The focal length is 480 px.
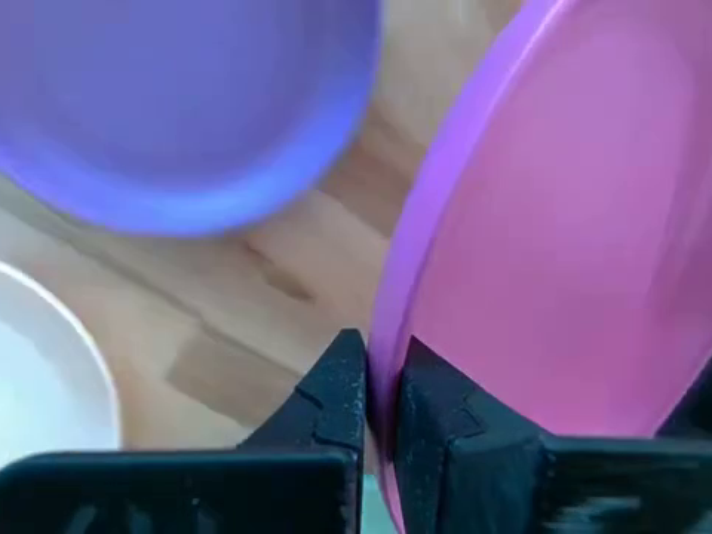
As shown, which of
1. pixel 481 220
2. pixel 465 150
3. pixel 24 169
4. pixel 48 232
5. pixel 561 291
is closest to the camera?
pixel 465 150

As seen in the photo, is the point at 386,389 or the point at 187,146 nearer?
the point at 386,389

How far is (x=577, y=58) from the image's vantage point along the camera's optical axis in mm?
115

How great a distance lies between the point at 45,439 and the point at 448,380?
255 mm

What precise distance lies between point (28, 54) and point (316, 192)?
0.154m

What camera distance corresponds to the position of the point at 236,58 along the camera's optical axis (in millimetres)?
242

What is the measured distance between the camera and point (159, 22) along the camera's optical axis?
232 mm

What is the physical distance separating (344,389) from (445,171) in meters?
0.040

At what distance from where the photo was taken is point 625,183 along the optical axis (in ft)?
0.462

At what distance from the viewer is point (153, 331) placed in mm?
252

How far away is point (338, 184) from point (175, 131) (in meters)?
0.090

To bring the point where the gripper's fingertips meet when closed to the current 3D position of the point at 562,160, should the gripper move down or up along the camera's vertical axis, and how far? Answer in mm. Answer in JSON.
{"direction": "up", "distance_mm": 46}

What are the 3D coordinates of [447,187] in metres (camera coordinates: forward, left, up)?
(0.082, -0.015, 0.013)

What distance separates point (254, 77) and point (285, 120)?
0.027m

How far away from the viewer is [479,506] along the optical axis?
0.053 meters

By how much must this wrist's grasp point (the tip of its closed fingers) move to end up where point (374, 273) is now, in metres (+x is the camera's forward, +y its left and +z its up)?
(0.169, -0.006, 0.015)

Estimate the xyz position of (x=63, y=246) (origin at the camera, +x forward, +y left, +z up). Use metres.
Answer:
(0.235, 0.149, 0.010)

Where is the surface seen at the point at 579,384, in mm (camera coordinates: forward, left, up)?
(160, -72, -38)

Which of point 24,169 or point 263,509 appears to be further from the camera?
point 24,169

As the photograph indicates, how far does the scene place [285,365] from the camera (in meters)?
0.274

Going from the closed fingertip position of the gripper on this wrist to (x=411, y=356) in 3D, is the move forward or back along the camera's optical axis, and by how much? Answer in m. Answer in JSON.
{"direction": "back", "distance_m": 0.021}

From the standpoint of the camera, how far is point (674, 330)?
179 millimetres

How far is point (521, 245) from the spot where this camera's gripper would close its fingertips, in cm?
4.9

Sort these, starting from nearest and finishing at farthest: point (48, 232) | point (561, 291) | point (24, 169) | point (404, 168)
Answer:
point (561, 291) < point (24, 169) < point (48, 232) < point (404, 168)

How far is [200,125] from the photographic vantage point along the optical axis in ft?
0.795

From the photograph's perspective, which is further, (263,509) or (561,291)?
(561,291)

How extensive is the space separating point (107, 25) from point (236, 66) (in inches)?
2.50
